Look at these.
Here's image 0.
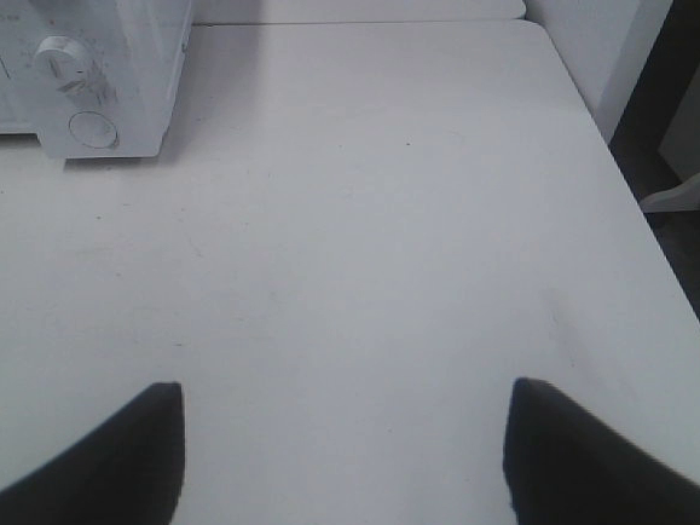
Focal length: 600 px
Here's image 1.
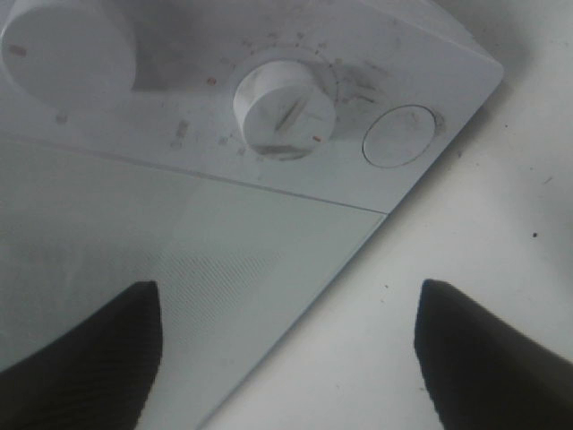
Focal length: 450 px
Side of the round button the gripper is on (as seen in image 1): left
